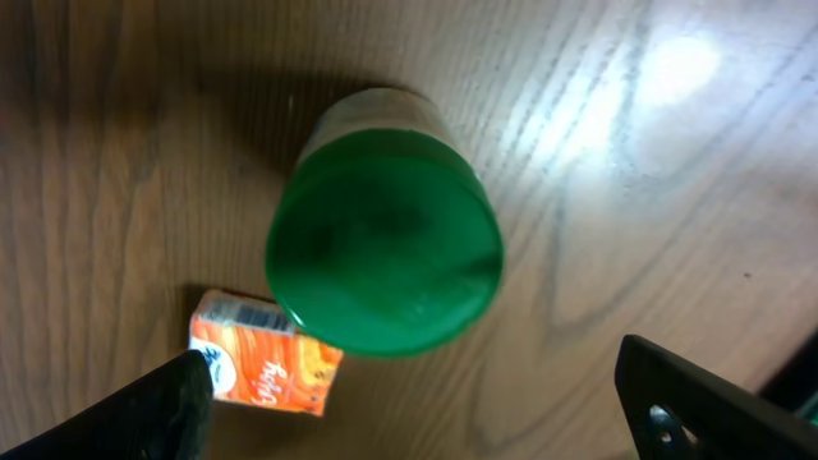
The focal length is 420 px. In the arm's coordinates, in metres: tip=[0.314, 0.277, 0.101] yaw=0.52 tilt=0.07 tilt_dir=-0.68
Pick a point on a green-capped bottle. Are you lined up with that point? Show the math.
Green-capped bottle: at (382, 249)
Going straight down, the gripper lands at: (403, 319)
Gap right in the image: about -0.005 m
Gap up in the image: about 0.021 m
Image right, in the arm's axes = (cos(yaw), sin(yaw)) = (cos(0.52), sin(0.52)) = (0.868, 0.497)
Image up, in the arm's axes = (-sin(yaw), cos(yaw)) = (-0.497, 0.868)
Move = gap right * image right + gap up * image up = -0.005 * (0.868, 0.497) + 0.021 * (-0.497, 0.868) = (-0.015, 0.016) m
Target = tip + move = (0.314, 0.277) + (-0.015, 0.016) = (0.299, 0.293) m
Length of the move = sqrt((-0.015)^2 + 0.016^2) = 0.022 m
Lined up (within 0.02 m)? 0.022 >= 0.02, so no
